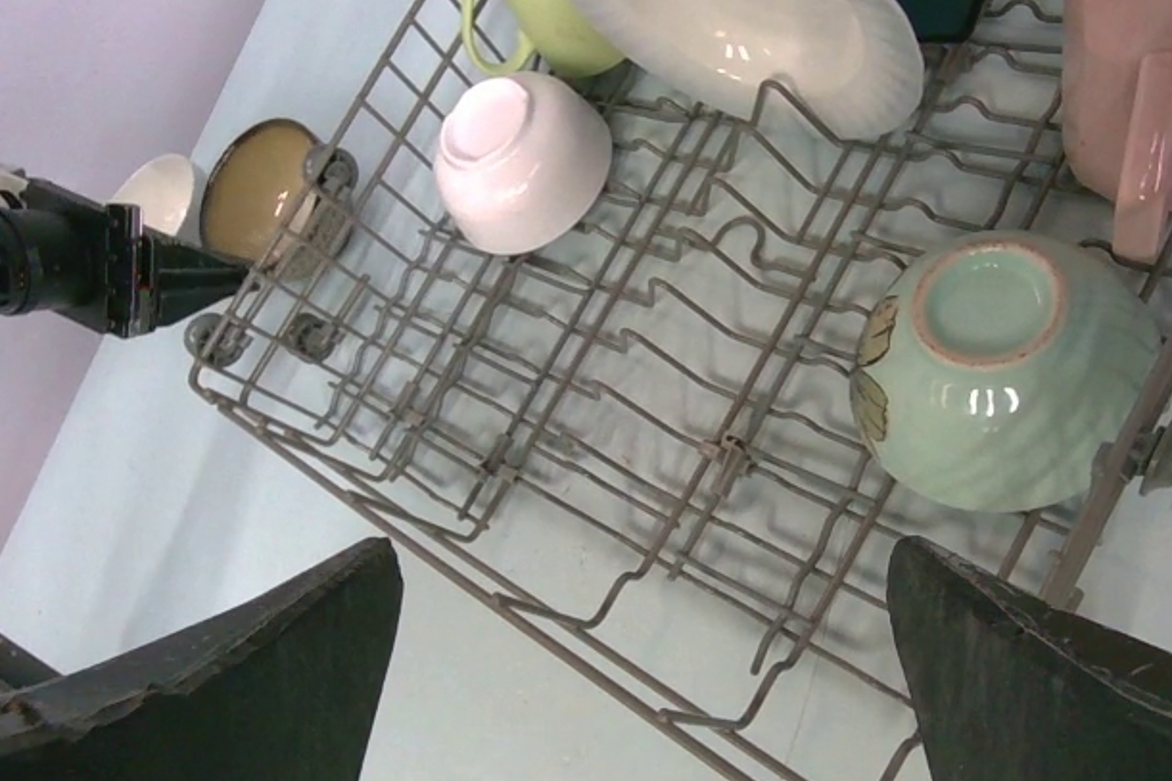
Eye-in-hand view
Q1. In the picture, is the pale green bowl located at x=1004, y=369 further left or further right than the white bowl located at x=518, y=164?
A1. Right

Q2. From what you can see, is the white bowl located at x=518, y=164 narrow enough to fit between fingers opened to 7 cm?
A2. No

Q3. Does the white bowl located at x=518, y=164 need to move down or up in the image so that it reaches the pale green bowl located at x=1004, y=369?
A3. Down

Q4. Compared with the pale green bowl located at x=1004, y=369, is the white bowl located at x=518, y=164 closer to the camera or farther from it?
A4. Farther

